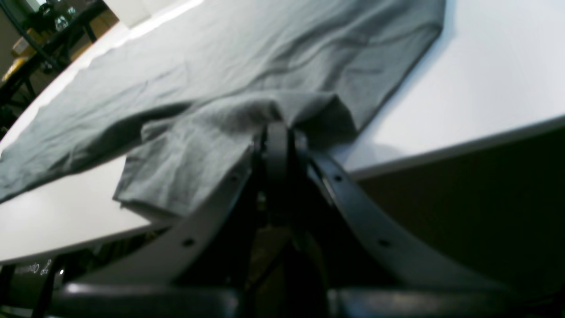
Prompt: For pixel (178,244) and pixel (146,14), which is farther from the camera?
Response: pixel (146,14)

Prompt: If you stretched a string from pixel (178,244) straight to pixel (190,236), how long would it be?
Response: 3 mm

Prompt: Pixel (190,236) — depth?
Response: 61 mm

